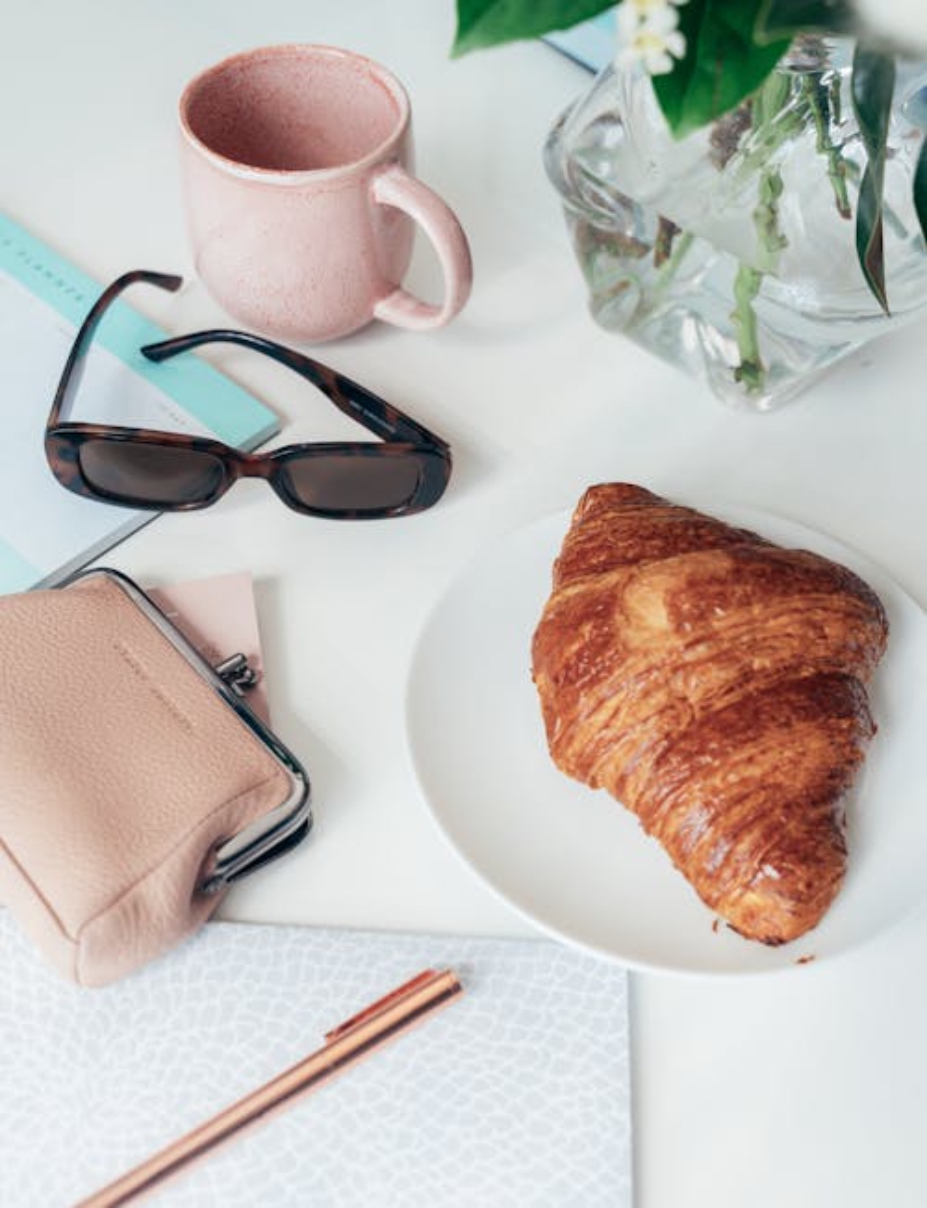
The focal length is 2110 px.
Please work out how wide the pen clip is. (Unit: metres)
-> 0.003 metres.
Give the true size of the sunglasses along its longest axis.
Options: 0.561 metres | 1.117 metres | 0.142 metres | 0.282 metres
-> 0.142 metres
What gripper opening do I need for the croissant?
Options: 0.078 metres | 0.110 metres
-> 0.110 metres
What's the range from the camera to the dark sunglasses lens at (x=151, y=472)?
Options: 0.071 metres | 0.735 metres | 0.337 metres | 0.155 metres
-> 0.735 metres
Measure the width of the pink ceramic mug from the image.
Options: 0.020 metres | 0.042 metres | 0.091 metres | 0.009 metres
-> 0.091 metres
